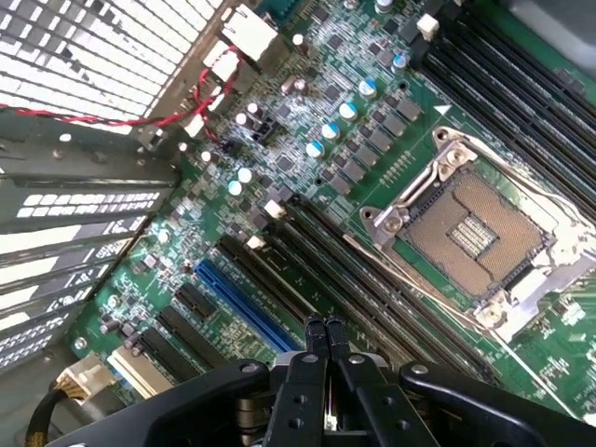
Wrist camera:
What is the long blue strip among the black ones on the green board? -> An expansion card slot
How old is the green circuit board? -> I can't tell the board's age from a photo.
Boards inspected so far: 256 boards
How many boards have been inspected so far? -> 256 boards
Work out how far the motherboard @ column 307, row 168 is from the camera's viewpoint. -> 204mm
Estimate, in the real 3D scene, the distance from the motherboard @ column 307, row 168 to the CPU socket @ column 475, row 233. -> 95mm
Need to know if point column 79, row 122 is further from the camera than the CPU socket @ column 475, row 233. -> No
Determine the distance from point column 498, row 21 to point column 79, row 122. -> 199mm
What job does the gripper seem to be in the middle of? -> It seems to be working on the inside of a computer, perhaps fitting or removing parts.
